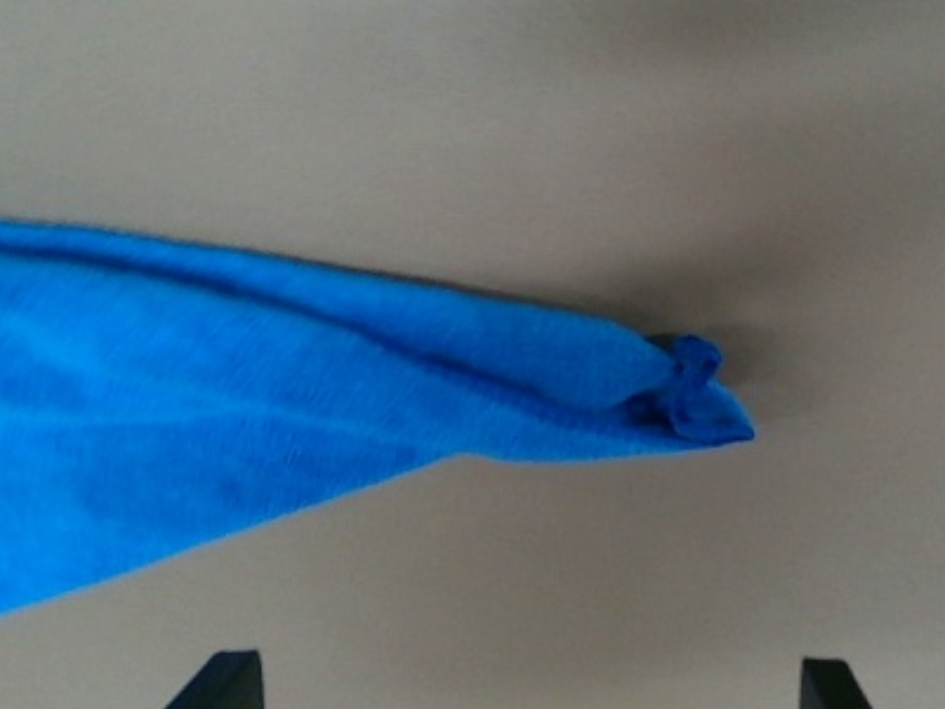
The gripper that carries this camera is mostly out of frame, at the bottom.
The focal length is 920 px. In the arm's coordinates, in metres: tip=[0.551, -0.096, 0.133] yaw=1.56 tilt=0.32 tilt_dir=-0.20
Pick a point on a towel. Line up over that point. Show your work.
Towel: pixel (78, 406)
Where the gripper would land: (584, 371)
Gap right in the image: about -0.166 m
Gap up in the image: about -0.017 m
Image right, in the arm's axes = (cos(yaw), sin(yaw)) = (cos(1.56), sin(1.56)) = (0.011, 1.000)
Image up, in the arm's axes = (-sin(yaw), cos(yaw)) = (-1.000, 0.011)
Move = gap right * image right + gap up * image up = -0.166 * (0.011, 1.000) + (-0.017) * (-1.000, 0.011) = (0.015, -0.166) m
Target = tip + move = (0.551, -0.096) + (0.015, -0.166) = (0.566, -0.262) m
Distance to move = sqrt(0.015^2 + (-0.166)^2) = 0.167 m
Lined up before the move (within 0.02 m)? 0.167 >= 0.02, so no
